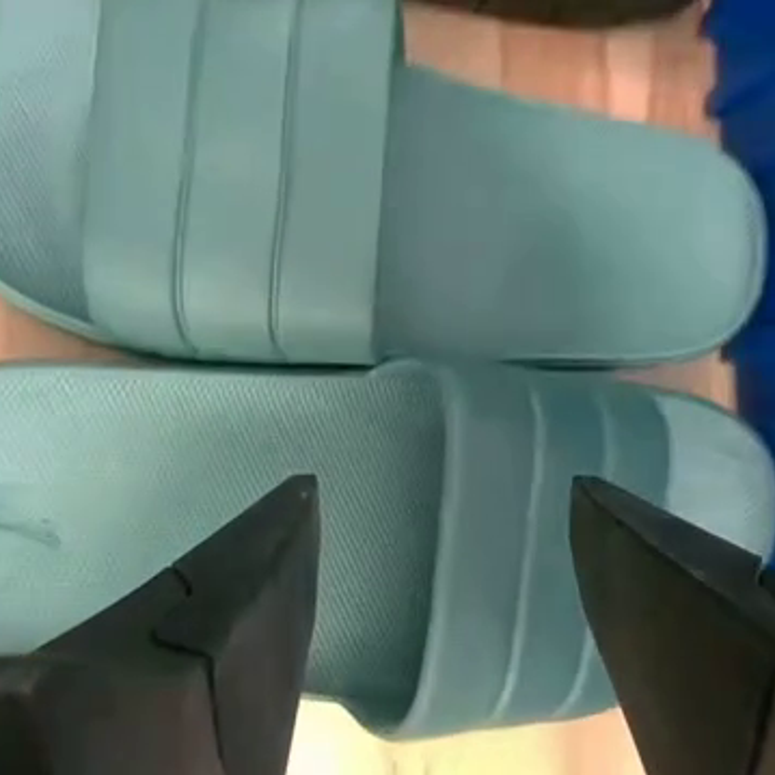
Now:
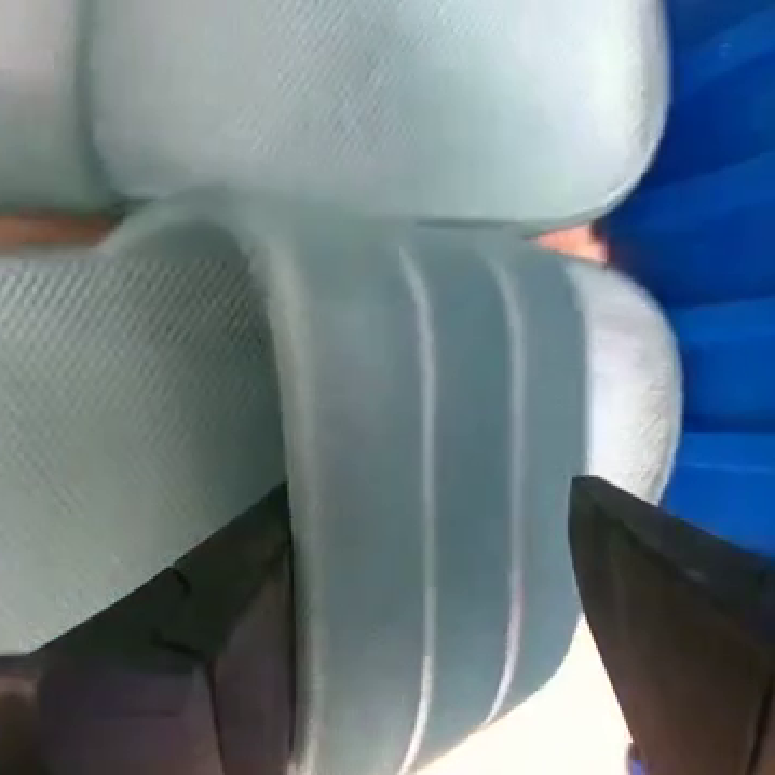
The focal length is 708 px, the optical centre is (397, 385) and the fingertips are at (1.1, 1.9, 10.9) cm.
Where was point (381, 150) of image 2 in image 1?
[555, 317]
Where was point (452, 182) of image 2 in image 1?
[603, 337]
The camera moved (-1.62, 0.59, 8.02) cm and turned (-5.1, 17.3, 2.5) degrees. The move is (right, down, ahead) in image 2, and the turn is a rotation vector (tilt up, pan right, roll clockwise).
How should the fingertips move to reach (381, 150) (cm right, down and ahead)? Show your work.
Same point in image 1: (555, 317)
Lens distortion: small
With the camera's turn undone = (555, 317) rotated by (5.1, -17.3, -2.5) degrees = (335, 252)
Parallax in y = 252 - 150 = 102 px
Pixels from centre = 252 - 385 = -133 px
Depth = (focal length * move down - pixels from centre * move ahead) / parallax = (708 * 0.59 - (-133) * 8.02) / 102 = (417.72 - (-1066.66)) / 102 = 1484.38 / 102 = 14.6 cm
Right of the camera = (x - centre x) * depth / focal length = (381 - 397) * 14.6 / 708 = -0.3 cm
Down from the camera = (y - centre y) * depth / focal length = (150 - 385) * 14.6 / 708 = -4.8 cm
From the fingertips = (right, down, depth) - fingertips = (-0.3, -4.8, 14.6) - (1.1, 1.9, 10.9) = (-1.4, -6.7, 3.7) cm
Would closing now pinch that exact spot? no
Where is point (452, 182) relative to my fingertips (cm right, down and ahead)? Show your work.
Same point in image 1: (603, 337)
Lens distortion: small
With the camera's turn undone = (603, 337) rotated by (5.1, -17.3, -2.5) degrees = (381, 272)
Parallax in y = 272 - 182 = 90 px
Pixels from centre = 272 - 385 = -113 px
Depth = (focal length * move down - pixels from centre * move ahead) / parallax = (708 * 0.59 - (-113) * 8.02) / 90 = (417.72 - (-906.26)) / 90 = 1323.98 / 90 = 14.7 cm
Right of the camera = (x - centre x) * depth / focal length = (452 - 397) * 14.7 / 708 = 1.1 cm
Down from the camera = (y - centre y) * depth / focal length = (182 - 385) * 14.7 / 708 = -4.2 cm
From the fingertips = (right, down, depth) - fingertips = (1.1, -4.2, 14.7) - (1.1, 1.9, 10.9) = (0.0, -6.1, 3.8) cm
Would closing now pinch that exact spot? no
